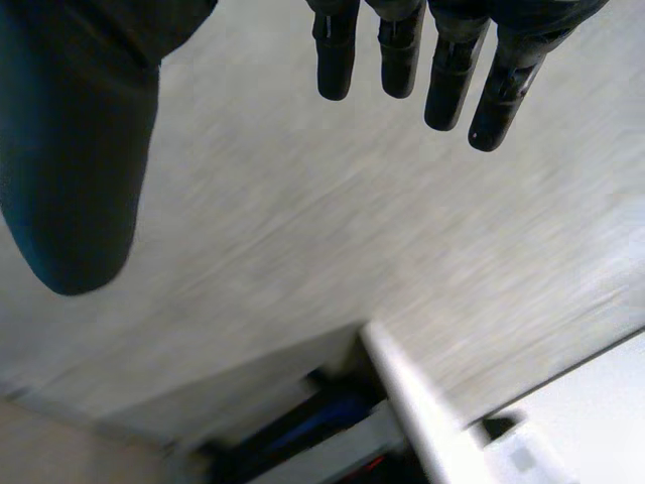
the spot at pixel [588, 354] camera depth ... 1.780m.
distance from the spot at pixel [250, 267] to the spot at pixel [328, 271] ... 0.196m.
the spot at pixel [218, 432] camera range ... 1.339m.
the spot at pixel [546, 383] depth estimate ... 1.829m.
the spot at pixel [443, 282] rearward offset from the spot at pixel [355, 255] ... 0.166m.
